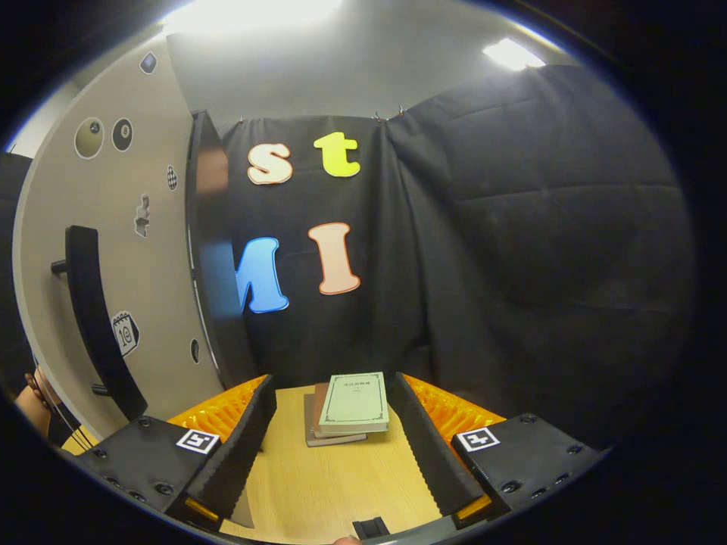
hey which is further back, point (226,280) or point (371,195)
point (371,195)

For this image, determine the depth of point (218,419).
0.07 m

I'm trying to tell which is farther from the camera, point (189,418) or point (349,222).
point (349,222)

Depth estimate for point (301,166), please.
0.85 m

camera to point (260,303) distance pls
0.77 m

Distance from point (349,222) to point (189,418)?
0.87 m

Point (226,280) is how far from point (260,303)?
0.26 m

